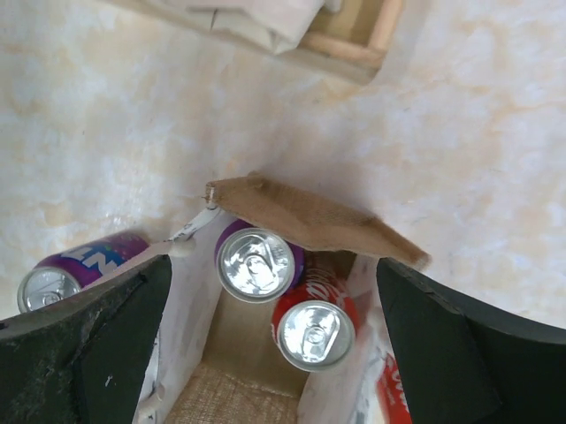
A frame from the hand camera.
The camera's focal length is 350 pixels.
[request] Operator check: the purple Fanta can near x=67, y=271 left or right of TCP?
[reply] left
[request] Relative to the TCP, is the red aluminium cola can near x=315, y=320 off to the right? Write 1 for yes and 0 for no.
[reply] 1
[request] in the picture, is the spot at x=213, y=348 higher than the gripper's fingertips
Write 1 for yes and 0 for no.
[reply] 0
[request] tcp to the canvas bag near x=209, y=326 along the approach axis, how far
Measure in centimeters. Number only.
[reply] 6.3
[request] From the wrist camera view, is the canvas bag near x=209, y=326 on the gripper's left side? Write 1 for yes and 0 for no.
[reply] 1
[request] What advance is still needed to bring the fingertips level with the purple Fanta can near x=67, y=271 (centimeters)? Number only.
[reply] 5.0
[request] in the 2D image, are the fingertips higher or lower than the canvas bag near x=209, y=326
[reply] higher
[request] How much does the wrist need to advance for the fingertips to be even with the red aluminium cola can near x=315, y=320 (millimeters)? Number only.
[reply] 18
